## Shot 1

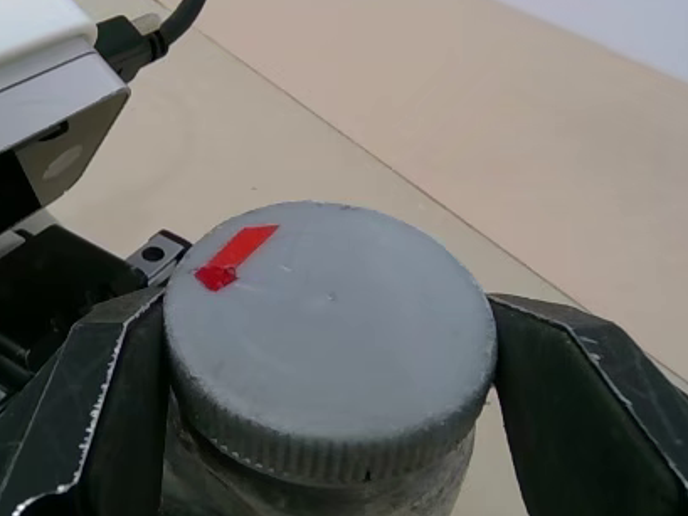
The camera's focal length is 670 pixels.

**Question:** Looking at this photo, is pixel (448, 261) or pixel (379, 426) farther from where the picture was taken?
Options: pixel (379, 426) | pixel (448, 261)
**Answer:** pixel (448, 261)

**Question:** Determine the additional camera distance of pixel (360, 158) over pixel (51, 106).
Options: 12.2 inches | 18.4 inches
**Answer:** 12.2 inches

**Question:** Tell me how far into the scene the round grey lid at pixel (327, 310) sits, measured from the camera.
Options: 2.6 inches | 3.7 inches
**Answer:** 3.7 inches

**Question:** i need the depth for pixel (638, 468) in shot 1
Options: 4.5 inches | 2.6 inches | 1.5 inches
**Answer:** 2.6 inches

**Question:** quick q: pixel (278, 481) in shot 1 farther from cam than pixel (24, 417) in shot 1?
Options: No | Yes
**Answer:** Yes

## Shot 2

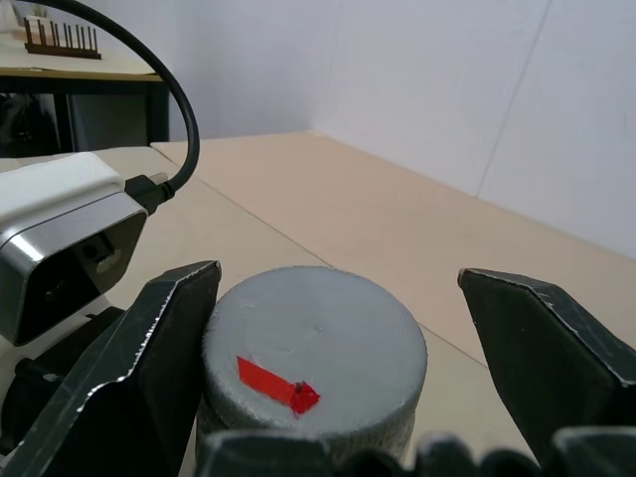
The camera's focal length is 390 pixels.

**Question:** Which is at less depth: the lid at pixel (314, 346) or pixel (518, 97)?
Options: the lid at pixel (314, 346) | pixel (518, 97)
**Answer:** the lid at pixel (314, 346)

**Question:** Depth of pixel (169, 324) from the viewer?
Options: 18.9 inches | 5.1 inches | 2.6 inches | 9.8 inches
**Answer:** 2.6 inches

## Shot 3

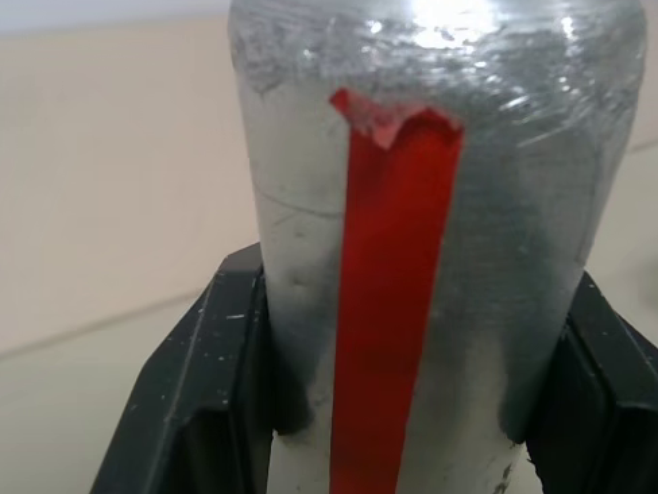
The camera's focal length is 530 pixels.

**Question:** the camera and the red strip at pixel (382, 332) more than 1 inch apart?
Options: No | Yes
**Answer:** Yes

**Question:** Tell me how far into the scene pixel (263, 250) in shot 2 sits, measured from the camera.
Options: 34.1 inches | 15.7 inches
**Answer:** 15.7 inches

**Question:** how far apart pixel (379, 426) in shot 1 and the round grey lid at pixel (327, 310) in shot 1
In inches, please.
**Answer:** 0.8 inches

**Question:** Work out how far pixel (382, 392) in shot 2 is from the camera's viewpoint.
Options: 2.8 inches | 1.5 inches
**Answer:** 2.8 inches

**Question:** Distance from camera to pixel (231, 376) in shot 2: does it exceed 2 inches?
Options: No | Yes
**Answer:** Yes

